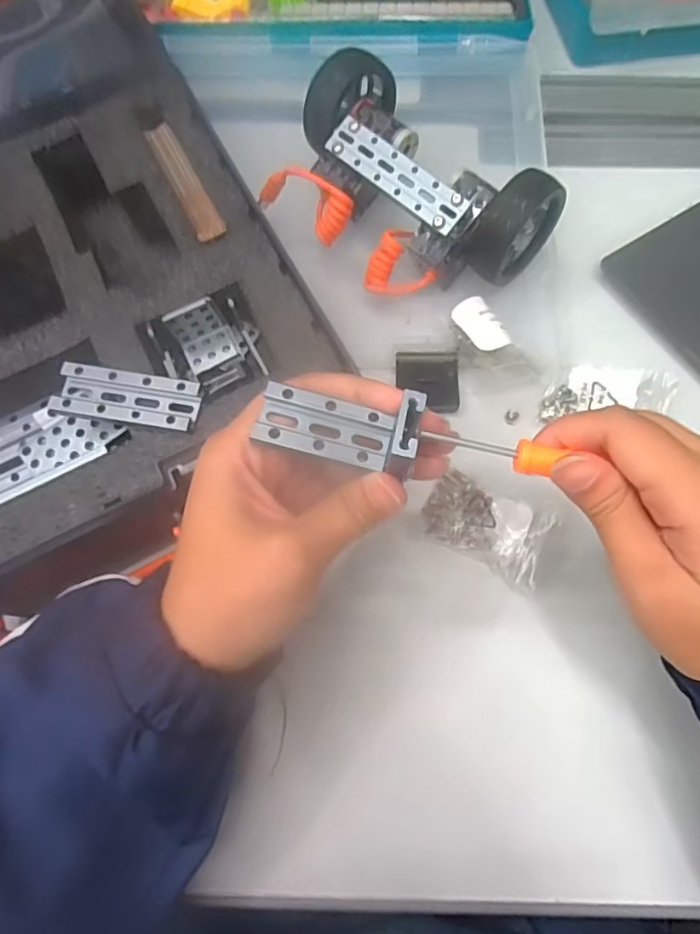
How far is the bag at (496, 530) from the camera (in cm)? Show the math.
Endpoints: (425, 501), (540, 554)
Actual size ≈ 6.7 cm
Size in pixels = √((540 − 425)² + (554 − 501)²) = 127 px
Focal length ≈ 560 px
Distance = focal length × actual size / size in pixels = 560 × 6.7 / 127 = 29.5 cm
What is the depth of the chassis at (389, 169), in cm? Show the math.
Endpoints: (304, 96), (538, 253)
Actual size ≈ 17.4 cm
Size in pixels = √((538 − 304)² + (253 − 96)²) = 282 px
Distance = focal length × actual size / size in pixels = 560 × 17.4 / 282 = 34.6 cm
